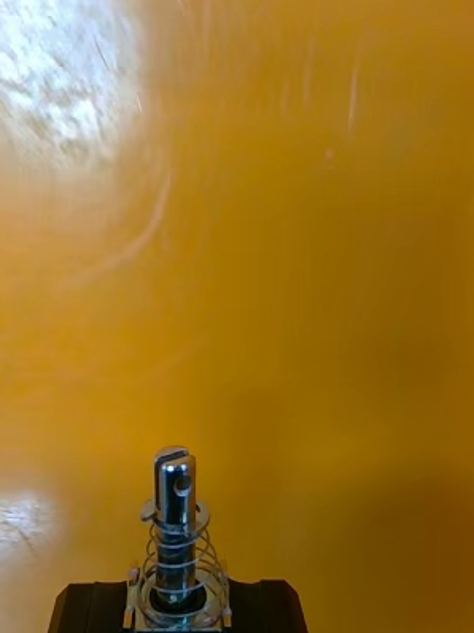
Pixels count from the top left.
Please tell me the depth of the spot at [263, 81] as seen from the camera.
The camera is 11.3 cm from the spot at [263, 81].
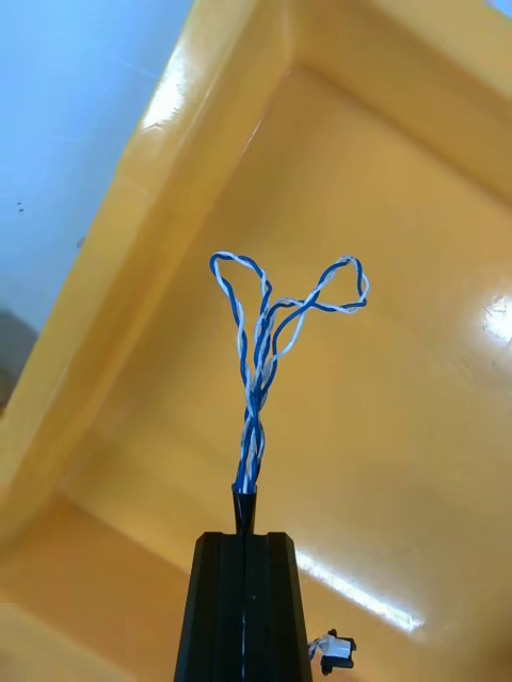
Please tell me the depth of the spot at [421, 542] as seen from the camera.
The camera is 23.4 cm from the spot at [421, 542].
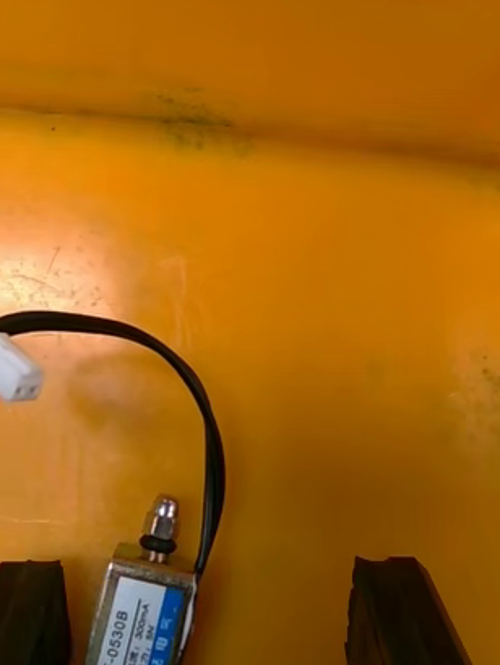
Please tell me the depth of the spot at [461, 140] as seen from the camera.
The camera is 12.4 cm from the spot at [461, 140].
